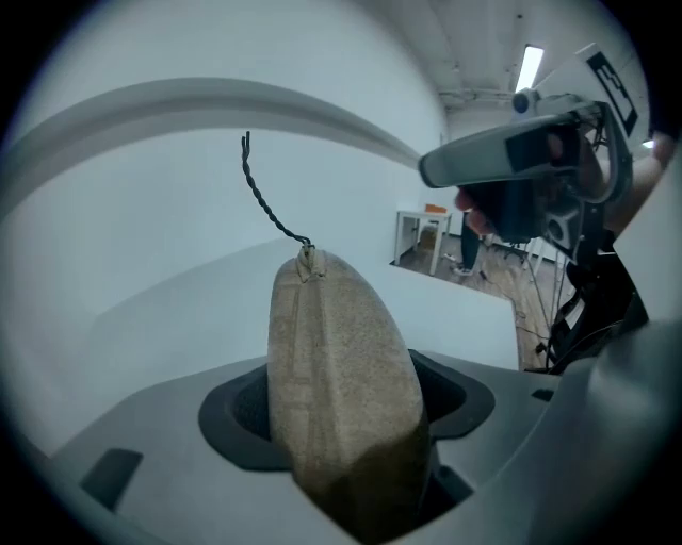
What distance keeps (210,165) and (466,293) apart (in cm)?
106.3

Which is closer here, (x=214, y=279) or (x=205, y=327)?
(x=205, y=327)

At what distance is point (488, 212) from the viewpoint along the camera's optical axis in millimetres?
103

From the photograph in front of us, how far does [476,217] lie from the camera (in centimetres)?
11.2

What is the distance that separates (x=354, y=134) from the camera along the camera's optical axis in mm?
1058

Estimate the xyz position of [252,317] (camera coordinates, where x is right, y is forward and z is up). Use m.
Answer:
(-0.206, 0.318, -0.096)

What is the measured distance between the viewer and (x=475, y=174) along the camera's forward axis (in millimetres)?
72

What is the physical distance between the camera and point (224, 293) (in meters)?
0.403

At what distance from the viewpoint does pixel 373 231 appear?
1690 mm

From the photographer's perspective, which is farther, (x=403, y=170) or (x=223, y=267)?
(x=403, y=170)

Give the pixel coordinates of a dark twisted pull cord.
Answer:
(261, 201)

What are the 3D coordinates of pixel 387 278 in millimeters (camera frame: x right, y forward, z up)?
(114, 441, -13)

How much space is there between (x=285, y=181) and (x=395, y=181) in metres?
1.468

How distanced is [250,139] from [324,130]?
520 mm

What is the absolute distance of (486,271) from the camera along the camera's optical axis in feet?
6.870

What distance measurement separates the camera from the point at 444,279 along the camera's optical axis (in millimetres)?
1989

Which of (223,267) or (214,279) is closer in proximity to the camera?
(214,279)

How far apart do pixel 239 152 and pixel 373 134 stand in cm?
117.4
